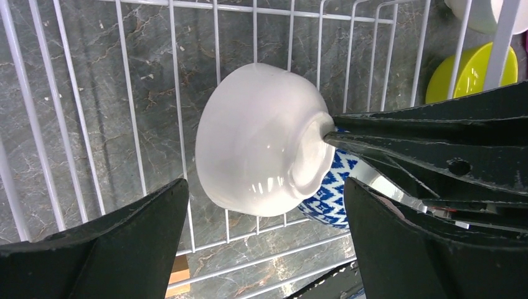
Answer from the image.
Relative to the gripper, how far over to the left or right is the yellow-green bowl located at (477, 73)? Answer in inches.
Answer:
Right 10.1 inches
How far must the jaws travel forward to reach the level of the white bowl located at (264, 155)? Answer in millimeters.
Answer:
14 millimeters
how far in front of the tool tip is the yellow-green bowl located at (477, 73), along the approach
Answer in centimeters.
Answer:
19.5 centimeters
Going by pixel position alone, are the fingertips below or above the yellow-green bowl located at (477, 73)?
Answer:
Below
